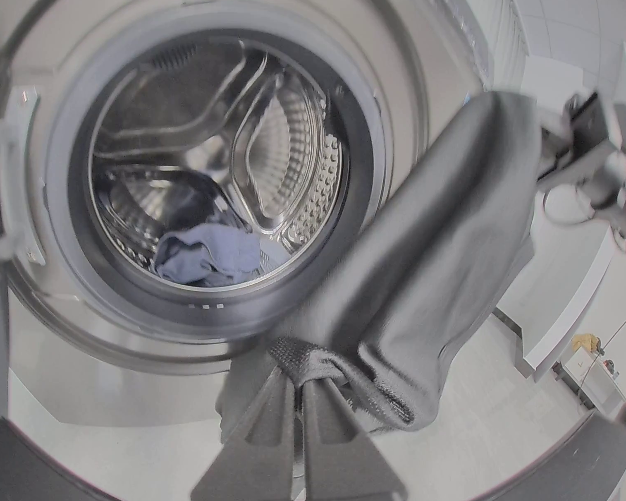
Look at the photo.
excess range of the surface at 209,173 relative to the surface at 429,116: 7.1 inches
Euclidean the surface at 217,148–the surface at 151,171: 5.4 inches
the surface at 353,232 distance to camera: 10.5 inches
the surface at 209,173 / the surface at 245,171 distance: 3.0 inches
